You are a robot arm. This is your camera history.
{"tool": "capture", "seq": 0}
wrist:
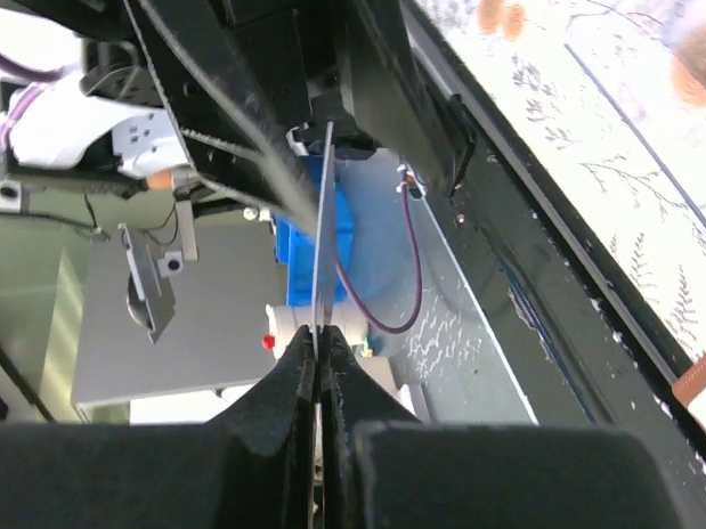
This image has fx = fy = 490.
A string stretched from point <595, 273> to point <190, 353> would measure 227.5 centimeters.
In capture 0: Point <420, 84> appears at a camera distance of 17.6 centimeters.
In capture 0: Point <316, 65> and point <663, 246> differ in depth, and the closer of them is point <316, 65>.
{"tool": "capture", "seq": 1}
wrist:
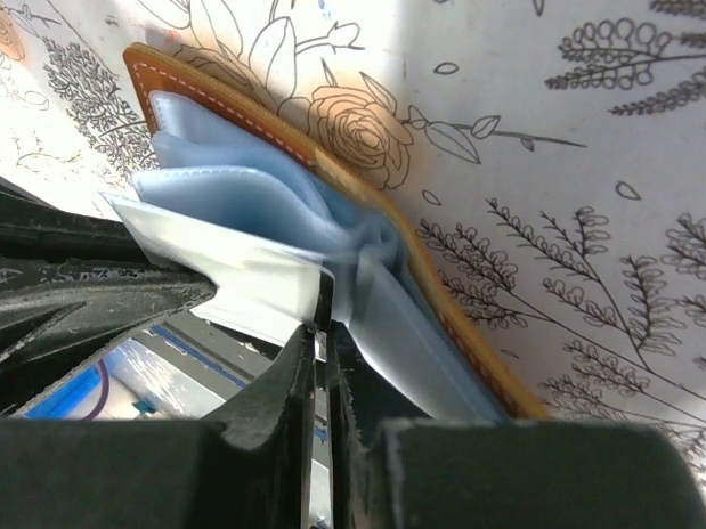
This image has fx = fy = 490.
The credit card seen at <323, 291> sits 12.0 centimeters from the camera.
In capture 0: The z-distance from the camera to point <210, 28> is 15.6 centimeters.
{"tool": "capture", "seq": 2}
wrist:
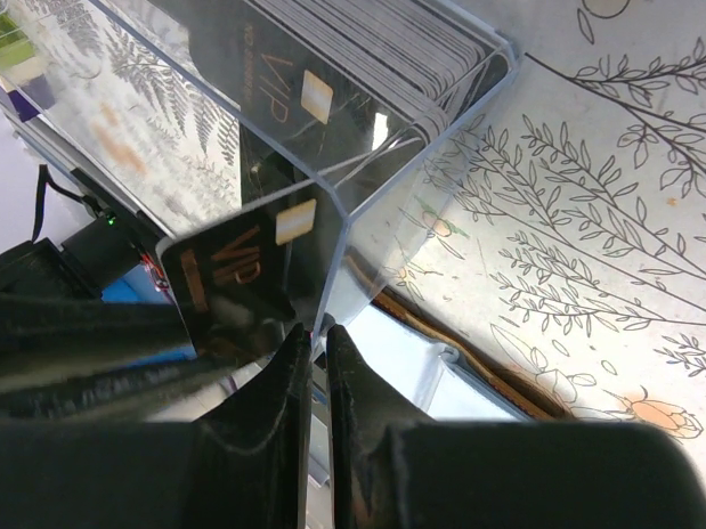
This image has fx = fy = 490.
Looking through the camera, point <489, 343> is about 19.8 centimeters away.
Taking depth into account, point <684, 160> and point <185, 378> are 11.6 centimeters apart.
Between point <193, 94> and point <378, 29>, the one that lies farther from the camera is point <193, 94>.
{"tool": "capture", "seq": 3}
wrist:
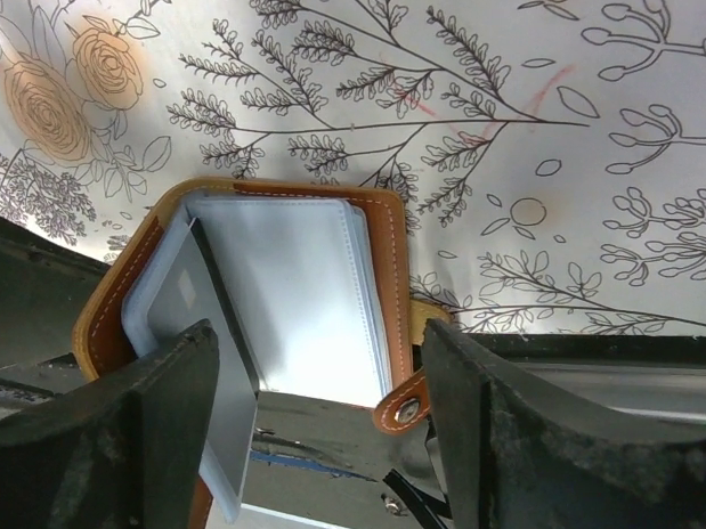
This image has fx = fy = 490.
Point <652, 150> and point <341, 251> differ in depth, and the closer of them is point <652, 150>.
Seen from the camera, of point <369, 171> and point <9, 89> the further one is point <9, 89>.
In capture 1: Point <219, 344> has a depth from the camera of 27.7 centimeters.
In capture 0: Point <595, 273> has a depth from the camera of 34.4 centimeters.
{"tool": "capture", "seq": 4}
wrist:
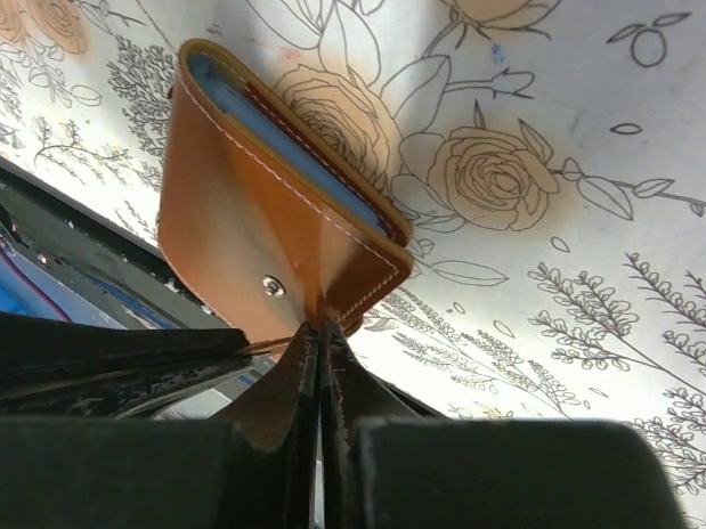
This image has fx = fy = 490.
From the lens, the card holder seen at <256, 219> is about 13.1 centimeters away.
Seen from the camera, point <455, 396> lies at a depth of 17.8 centimeters.
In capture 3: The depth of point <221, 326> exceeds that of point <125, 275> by 4.2 centimeters.
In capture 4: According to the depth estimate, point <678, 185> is 8.7 centimeters from the camera.
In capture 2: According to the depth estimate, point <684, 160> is 10.6 centimeters from the camera.
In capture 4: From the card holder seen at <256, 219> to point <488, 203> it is 5.9 centimeters.
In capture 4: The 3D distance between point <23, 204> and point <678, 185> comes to 36.7 centimeters.
